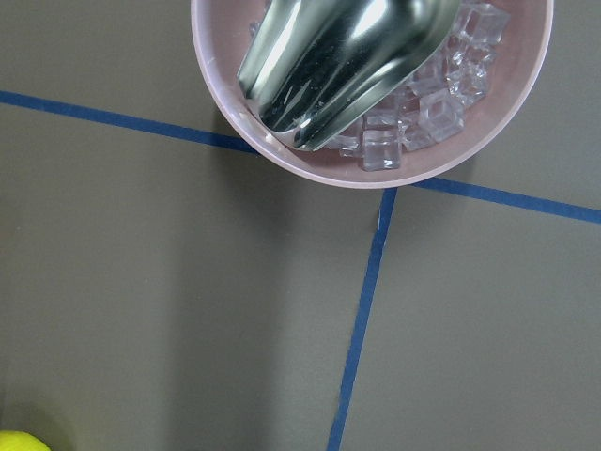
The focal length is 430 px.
range to point (556, 396): 13.6 in.
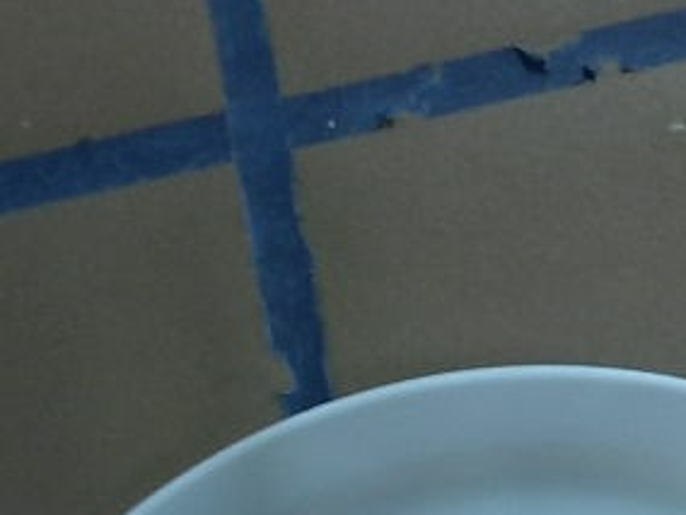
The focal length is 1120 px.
range to point (378, 134): 7.8 in.
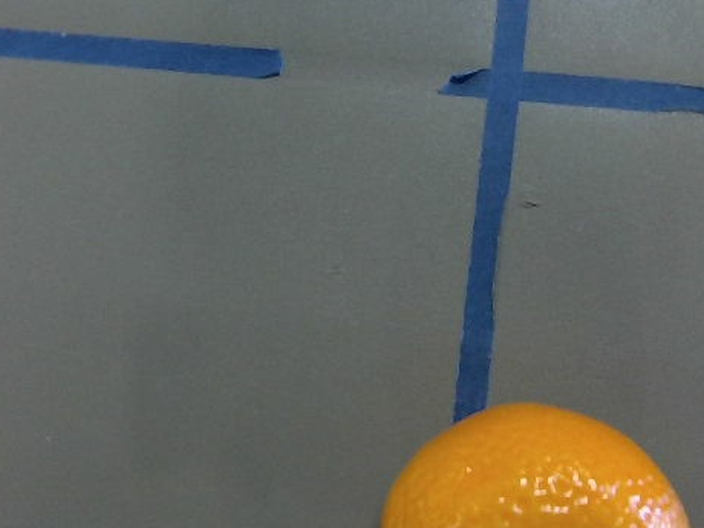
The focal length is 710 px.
range to point (675, 372): 8.1 in.
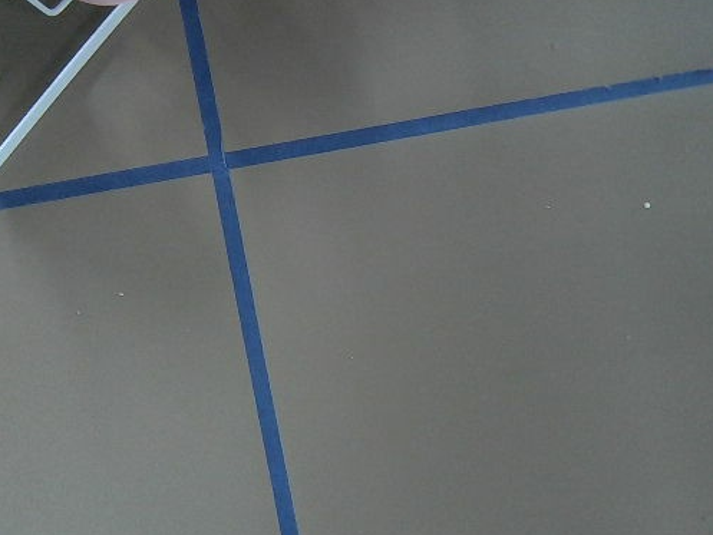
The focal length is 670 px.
range to point (710, 151): 16.5 in.
